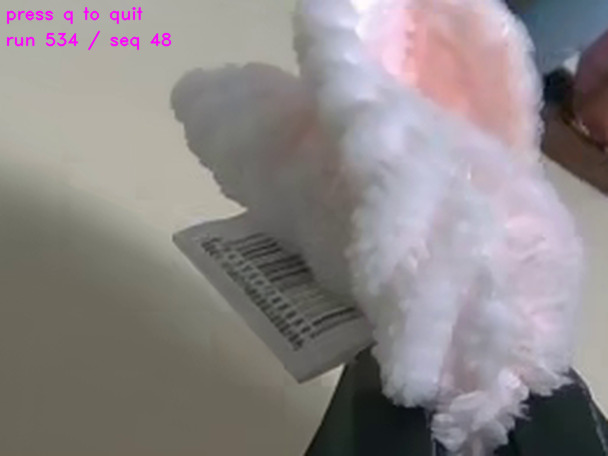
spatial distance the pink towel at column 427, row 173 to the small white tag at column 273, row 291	27 mm
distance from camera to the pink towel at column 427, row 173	81 mm
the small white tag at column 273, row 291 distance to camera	101 mm
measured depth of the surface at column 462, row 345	73 mm
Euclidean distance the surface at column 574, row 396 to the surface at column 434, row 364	12 mm
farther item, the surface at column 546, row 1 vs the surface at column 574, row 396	the surface at column 546, row 1
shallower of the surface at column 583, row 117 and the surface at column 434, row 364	the surface at column 434, row 364
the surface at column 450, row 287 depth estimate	75 mm
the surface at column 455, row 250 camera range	77 mm
